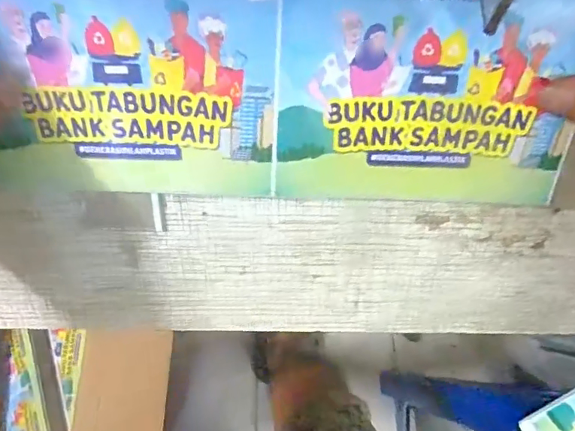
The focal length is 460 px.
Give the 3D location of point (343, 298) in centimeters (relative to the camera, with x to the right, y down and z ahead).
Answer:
(3.6, 5.4, 29.6)

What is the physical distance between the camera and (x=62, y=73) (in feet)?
0.747

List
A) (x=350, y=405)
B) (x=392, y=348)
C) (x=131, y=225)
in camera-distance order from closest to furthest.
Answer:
1. (x=131, y=225)
2. (x=350, y=405)
3. (x=392, y=348)

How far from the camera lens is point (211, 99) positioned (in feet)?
0.772

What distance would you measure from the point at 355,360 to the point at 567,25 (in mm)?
885

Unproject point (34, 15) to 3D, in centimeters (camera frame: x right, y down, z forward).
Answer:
(-11.5, -8.9, 21.6)

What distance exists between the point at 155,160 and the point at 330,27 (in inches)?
4.24

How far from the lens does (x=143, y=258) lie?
27.8 cm

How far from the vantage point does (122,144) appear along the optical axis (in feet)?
0.795

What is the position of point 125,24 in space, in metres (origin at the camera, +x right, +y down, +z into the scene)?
(-0.074, -0.085, 0.218)

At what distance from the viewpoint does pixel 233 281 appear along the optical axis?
28.9 centimetres

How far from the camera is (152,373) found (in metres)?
0.618

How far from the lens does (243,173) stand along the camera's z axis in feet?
0.824

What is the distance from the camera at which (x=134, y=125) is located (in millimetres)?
238

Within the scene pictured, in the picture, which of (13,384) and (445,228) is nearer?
(445,228)

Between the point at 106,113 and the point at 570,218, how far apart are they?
0.862 feet

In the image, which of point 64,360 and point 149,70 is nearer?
point 149,70

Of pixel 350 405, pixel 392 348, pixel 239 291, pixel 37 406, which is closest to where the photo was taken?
pixel 239 291

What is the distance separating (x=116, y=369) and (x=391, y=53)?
557 mm

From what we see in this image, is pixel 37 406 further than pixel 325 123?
Yes

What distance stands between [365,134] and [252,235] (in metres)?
0.085

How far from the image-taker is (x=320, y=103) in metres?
0.240

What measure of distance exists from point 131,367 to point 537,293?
0.519m
